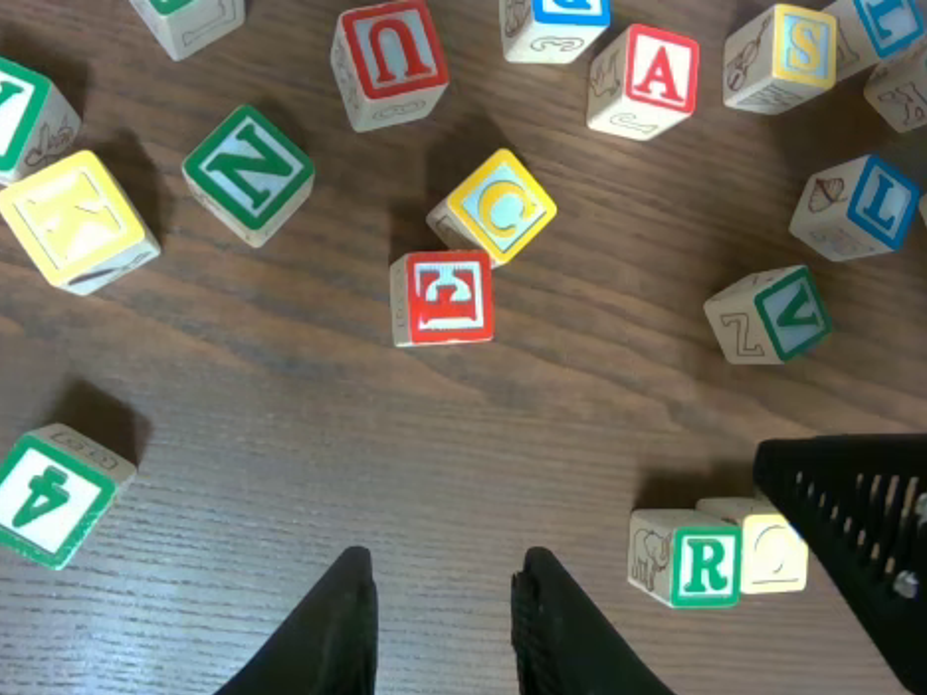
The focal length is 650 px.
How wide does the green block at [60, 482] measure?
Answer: about 3.0 centimetres
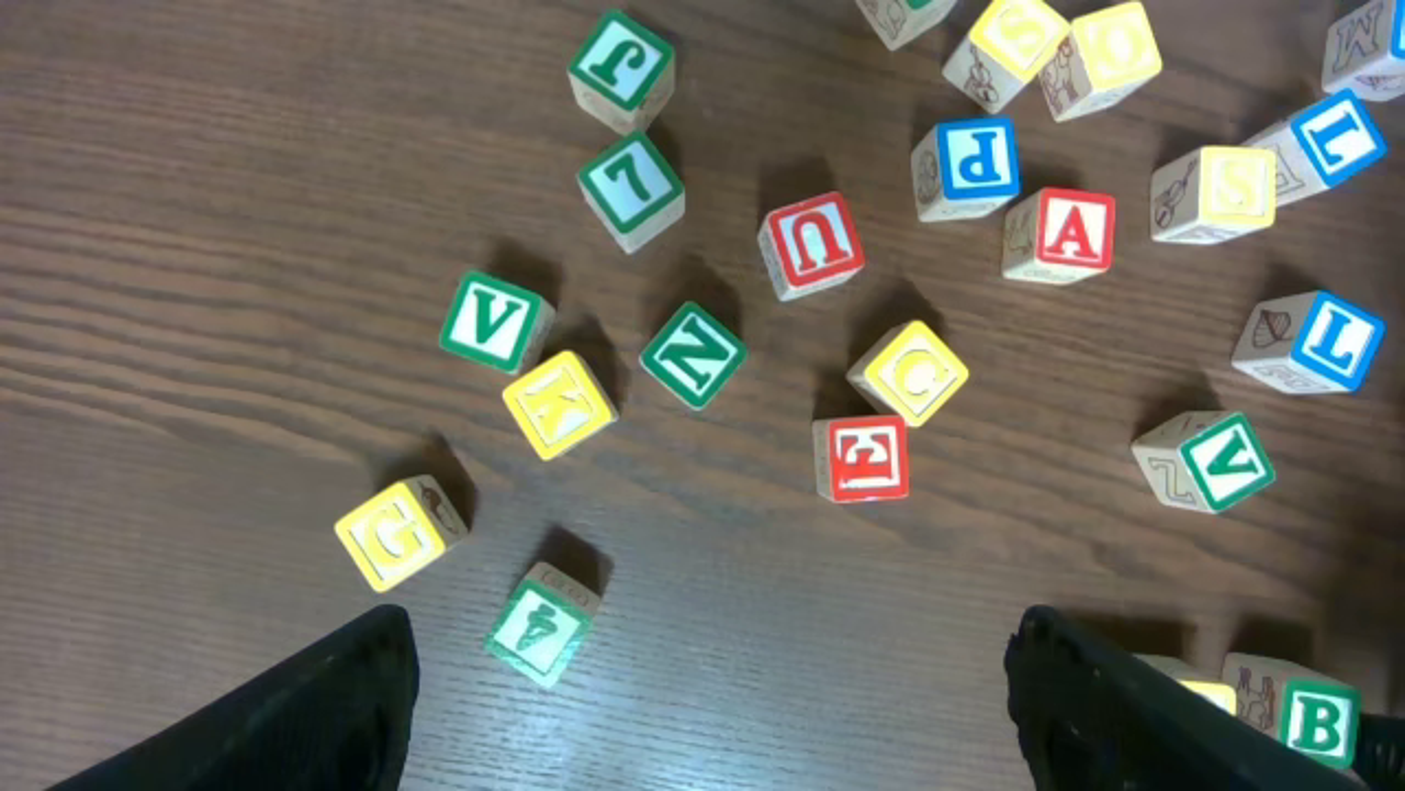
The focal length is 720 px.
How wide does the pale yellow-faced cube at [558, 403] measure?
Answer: about 3.2 centimetres
